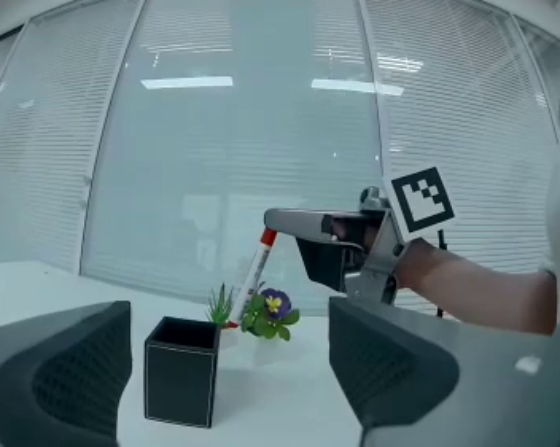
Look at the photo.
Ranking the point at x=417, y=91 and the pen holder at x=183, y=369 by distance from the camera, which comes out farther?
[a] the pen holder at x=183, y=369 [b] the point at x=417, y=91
b
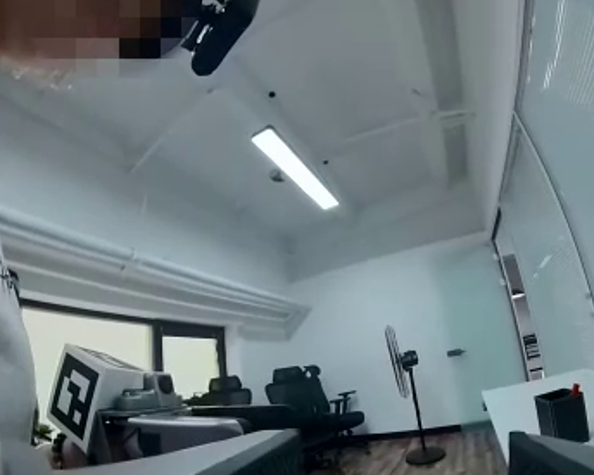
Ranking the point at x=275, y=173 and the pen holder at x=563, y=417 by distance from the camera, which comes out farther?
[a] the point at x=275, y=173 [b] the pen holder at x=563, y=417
a
